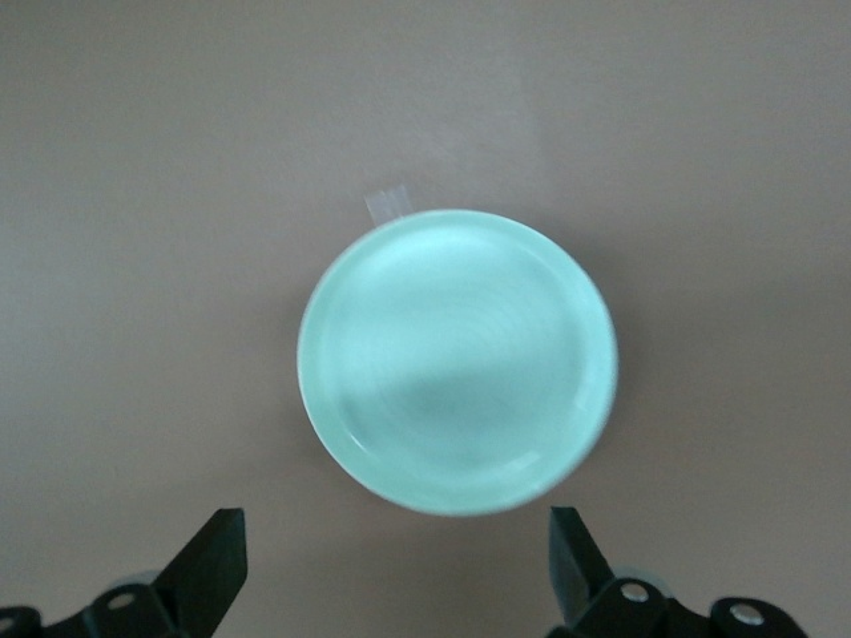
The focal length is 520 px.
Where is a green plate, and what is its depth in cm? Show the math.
Pixel: (458, 359)
Opposite edges: (297, 362), (617, 362)
Size in the image = 617 - 297 = 320 px
Actual size ~ 19.1 cm
Depth = focal length * actual size / size in the image = 520 * 19.1 / 320 = 31.0 cm
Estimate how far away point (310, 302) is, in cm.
30.6
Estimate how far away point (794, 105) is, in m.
0.280
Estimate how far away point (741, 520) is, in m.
0.341
